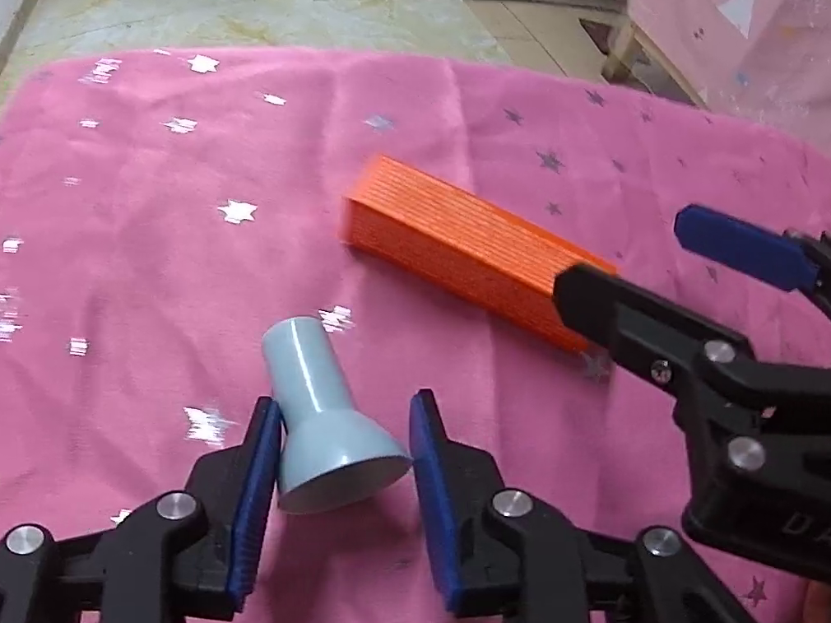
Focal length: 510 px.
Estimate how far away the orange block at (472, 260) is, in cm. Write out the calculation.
Physical span ≈ 3.2 cm
Opposite edges: (456, 294), (498, 207)
Apparent span = √((498 − 456)² + (294 − 207)²) = 97 px
Depth = focal length × physical span / apparent span = 510 × 3.2 / 97 = 16.8 cm
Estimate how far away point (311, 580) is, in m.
0.12
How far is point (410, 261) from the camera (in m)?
0.16
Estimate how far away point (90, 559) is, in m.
0.07
